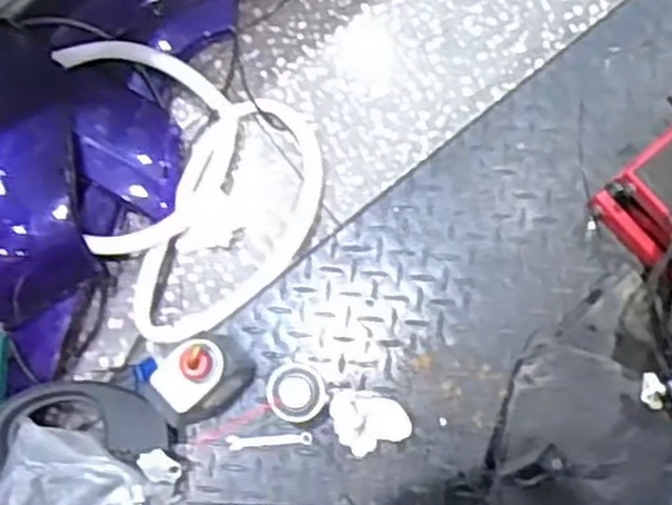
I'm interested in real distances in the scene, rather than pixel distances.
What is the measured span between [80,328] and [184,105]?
1.399 feet

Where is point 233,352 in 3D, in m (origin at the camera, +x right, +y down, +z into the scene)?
(-0.140, 0.137, 1.210)

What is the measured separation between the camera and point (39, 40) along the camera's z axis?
4.963 feet

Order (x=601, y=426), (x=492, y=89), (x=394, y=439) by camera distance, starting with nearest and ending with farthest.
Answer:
1. (x=601, y=426)
2. (x=394, y=439)
3. (x=492, y=89)

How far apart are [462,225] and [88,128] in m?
0.705

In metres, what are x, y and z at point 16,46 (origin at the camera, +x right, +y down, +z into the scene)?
(-0.559, -0.360, 1.520)

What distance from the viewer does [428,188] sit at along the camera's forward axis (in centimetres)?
119.4

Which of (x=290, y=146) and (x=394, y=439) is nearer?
(x=394, y=439)

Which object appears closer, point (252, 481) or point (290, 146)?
point (252, 481)

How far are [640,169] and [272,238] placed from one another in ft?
2.163

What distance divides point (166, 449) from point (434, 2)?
2.686 feet

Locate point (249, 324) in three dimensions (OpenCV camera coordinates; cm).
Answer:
(-12.0, 9.9, 122.1)

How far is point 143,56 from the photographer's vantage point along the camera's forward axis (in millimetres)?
1473

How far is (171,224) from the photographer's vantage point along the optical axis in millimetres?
1507

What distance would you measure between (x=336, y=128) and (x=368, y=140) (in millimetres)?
58

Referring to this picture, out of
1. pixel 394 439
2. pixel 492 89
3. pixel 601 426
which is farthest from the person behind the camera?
pixel 492 89

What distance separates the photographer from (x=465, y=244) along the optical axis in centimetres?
116.9

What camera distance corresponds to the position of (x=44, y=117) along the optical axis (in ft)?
4.968

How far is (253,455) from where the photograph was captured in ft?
3.864

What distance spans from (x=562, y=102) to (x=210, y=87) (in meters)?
0.597

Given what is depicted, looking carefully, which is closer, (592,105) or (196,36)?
(592,105)

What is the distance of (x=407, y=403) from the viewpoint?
112.8 cm

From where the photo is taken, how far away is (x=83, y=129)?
1.512 m
